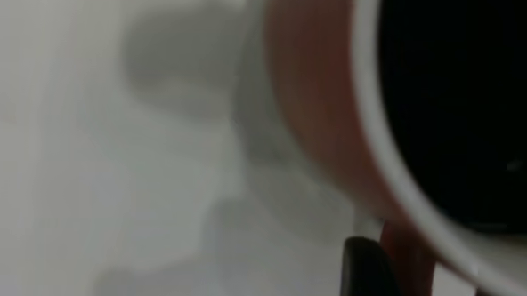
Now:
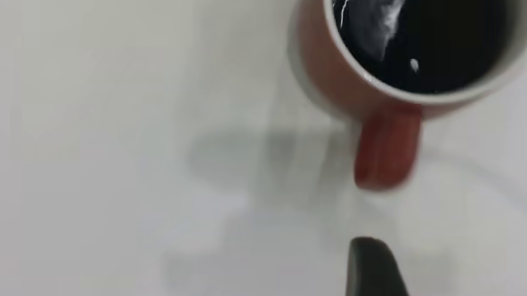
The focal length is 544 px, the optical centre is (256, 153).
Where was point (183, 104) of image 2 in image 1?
out of view
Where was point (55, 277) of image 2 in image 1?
out of view
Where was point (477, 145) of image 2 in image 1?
out of view
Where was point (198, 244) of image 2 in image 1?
out of view
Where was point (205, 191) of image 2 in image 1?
out of view
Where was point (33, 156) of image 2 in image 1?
out of view
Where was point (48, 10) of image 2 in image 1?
out of view
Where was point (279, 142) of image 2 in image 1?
out of view
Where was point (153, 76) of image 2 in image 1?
out of view
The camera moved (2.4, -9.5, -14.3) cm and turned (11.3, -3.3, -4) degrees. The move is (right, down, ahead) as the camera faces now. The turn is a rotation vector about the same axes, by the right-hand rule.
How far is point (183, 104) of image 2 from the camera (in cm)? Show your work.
Same point in image 1: out of view, so can't triangulate
Estimated depth ≈ 31.0 cm
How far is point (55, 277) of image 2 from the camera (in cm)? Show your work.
Same point in image 1: out of view, so can't triangulate
Estimated depth ≈ 31.6 cm
